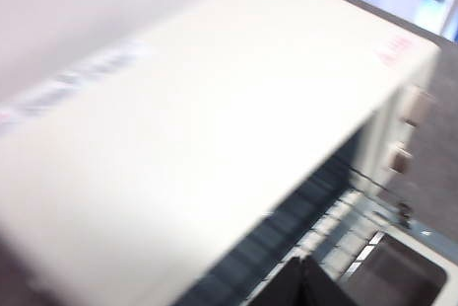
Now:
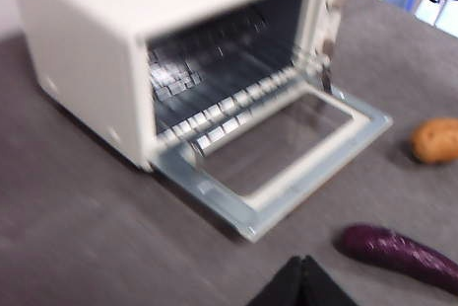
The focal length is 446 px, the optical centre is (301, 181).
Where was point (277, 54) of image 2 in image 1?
[330, 173]
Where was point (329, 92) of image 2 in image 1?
[408, 228]
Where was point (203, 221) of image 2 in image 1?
out of view
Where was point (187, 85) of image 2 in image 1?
hidden
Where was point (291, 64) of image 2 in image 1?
[350, 187]
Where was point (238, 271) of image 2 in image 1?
out of view
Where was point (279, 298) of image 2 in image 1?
on the gripper
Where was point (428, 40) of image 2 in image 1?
out of view
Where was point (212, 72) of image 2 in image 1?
hidden
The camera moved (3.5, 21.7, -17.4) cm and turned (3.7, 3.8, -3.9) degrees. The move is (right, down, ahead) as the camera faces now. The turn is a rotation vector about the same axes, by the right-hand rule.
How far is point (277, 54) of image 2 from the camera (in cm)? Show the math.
Same point in image 1: (330, 173)
Lens distortion: small
Without the rotation = (330, 173) rotated by (-3.7, -3.8, 3.9) degrees = (300, 203)
Shift in y = 203 - 54 = 149 px
Pixels from centre = 203 - 181 = 22 px
Depth = (focal length * move down - pixels from centre * move ahead) / shift = (446 * 21.7 - 22 * (-17.4)) / 149 = (9678.2 - (-382.8)) / 149 = 10061 / 149 = 67.5 cm
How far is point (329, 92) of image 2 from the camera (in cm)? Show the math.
Same point in image 1: (408, 228)
Lens distortion: small
Without the rotation = (408, 228) rotated by (-3.7, -3.8, 3.9) degrees = (374, 263)
Shift in y = 263 - 92 = 171 px
Pixels from centre = 263 - 181 = 82 px
Depth = (focal length * move down - pixels from centre * move ahead) / shift = (446 * 21.7 - 82 * (-17.4)) / 171 = (9678.2 - (-1426.8)) / 171 = 11105 / 171 = 64.9 cm
